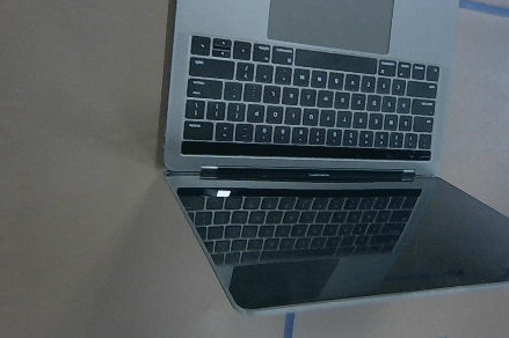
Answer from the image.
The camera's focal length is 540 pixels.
**To grasp the keyboard at pixel (261, 98), what opening width is needed? (Unit: millimeters)**
101

**depth from camera for the keyboard at pixel (261, 98)
(Unit: millimeters)**
495

